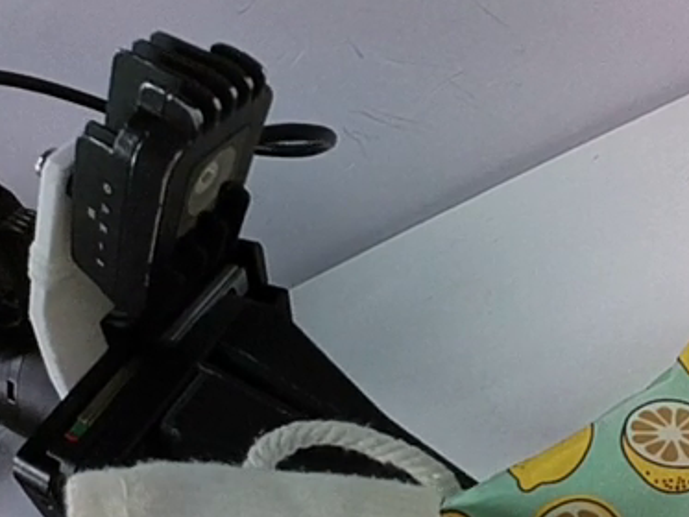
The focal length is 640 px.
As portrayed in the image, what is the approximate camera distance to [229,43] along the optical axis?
536mm

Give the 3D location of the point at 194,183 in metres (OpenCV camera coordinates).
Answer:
(-0.028, -0.014, 0.118)

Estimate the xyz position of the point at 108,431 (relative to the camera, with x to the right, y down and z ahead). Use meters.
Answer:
(-0.055, 0.039, 0.137)

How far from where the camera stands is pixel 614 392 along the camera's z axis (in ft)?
1.242

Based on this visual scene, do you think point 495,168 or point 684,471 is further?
point 495,168

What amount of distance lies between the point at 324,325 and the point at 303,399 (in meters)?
0.442

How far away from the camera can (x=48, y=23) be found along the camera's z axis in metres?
0.506

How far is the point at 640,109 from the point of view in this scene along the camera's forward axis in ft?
1.965

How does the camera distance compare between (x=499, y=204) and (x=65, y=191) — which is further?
(x=499, y=204)

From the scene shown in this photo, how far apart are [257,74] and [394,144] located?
0.499 meters

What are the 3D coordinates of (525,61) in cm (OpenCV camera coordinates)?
(16.8, -18.8, 56.4)

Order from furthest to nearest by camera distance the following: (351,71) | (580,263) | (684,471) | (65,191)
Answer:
(351,71), (580,263), (684,471), (65,191)

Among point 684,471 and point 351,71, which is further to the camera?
point 351,71

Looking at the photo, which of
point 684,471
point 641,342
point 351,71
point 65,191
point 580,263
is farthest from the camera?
point 351,71

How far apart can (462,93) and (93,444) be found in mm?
515

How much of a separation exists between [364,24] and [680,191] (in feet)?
1.001

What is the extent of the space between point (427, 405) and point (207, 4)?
1.244 feet

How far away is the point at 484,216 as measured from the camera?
0.589m

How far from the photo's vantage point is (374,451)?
0.479ft

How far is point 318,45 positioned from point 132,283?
1.524ft

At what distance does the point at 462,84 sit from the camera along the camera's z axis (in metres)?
0.575

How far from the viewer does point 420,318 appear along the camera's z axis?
53.0 cm

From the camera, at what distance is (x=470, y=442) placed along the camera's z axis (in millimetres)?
413
